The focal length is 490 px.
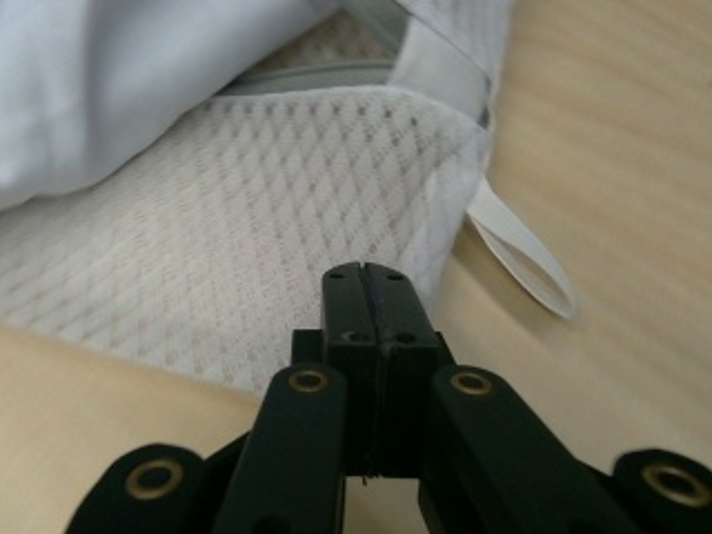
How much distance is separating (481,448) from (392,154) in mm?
91

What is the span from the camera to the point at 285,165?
13.8 centimetres

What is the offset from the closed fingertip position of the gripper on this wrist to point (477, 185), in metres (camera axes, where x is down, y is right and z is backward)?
(-0.028, 0.033, -0.019)

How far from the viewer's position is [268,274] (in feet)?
0.412

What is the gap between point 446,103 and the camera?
0.141 meters

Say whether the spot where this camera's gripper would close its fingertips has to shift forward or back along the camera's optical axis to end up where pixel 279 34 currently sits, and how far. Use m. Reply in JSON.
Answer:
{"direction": "forward", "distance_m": 0.042}

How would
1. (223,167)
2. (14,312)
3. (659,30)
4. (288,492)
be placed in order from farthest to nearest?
1. (659,30)
2. (223,167)
3. (14,312)
4. (288,492)

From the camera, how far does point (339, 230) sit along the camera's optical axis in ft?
0.414

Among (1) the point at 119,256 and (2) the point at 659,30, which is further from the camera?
(2) the point at 659,30

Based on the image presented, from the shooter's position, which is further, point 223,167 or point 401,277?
point 223,167

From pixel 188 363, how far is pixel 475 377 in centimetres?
7.1

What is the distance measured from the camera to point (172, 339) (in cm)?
11.7

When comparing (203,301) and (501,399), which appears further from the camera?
(203,301)

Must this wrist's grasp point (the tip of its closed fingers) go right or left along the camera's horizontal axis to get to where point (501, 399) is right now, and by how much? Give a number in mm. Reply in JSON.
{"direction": "right", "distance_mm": 21}

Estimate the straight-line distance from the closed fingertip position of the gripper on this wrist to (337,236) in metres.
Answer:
0.020

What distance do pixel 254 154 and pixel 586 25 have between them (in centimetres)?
12.6

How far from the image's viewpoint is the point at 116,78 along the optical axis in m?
0.122

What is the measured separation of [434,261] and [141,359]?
7.5cm

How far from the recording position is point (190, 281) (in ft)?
0.413

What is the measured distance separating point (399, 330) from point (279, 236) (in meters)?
0.062

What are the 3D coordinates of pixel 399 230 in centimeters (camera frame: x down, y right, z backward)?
(-0.9, 1.1, -12.5)

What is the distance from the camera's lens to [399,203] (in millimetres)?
128

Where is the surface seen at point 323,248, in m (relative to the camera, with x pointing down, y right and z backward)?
(-0.005, -0.009, -0.125)

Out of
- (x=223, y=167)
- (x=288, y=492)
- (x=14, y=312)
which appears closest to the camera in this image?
(x=288, y=492)

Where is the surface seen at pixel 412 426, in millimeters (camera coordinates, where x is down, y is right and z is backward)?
(24, 9, -75)

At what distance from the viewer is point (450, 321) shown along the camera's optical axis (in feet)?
0.429
